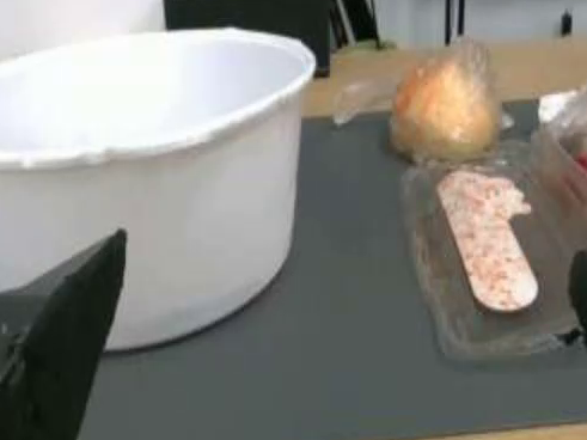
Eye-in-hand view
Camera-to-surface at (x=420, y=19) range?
118.9 inches
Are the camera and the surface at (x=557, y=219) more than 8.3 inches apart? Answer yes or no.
Yes
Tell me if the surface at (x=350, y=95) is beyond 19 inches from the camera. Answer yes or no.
Yes
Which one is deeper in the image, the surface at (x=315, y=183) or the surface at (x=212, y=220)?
The surface at (x=315, y=183)
